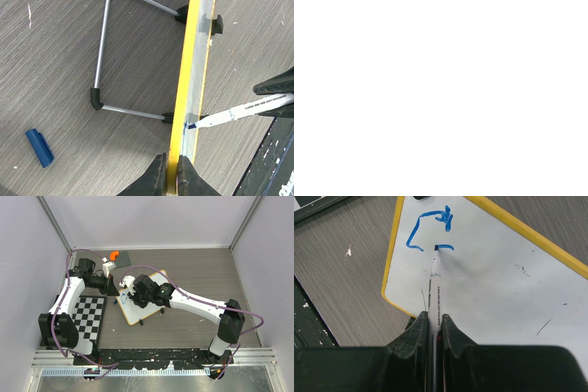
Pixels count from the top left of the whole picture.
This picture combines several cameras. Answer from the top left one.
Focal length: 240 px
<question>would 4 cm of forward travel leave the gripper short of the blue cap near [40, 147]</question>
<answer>yes</answer>
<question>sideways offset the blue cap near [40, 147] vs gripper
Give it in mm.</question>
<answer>Should be 139 mm to the left.</answer>
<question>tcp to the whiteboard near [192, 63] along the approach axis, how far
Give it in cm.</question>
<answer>That'd be 3.4 cm.</answer>
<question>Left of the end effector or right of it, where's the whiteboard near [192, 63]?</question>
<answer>It's right for the whiteboard near [192, 63].</answer>
